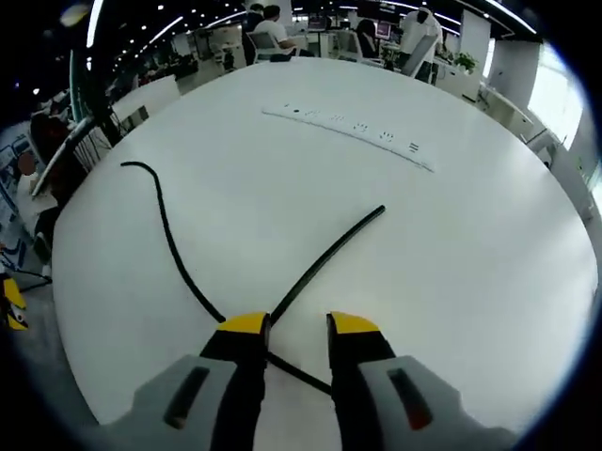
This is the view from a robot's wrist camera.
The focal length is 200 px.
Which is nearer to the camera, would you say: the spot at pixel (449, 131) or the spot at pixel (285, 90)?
the spot at pixel (449, 131)
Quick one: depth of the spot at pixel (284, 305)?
14.0 centimetres
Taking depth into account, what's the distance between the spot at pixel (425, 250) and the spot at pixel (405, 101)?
39.8 centimetres
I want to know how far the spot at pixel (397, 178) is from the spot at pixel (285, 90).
34.2 centimetres
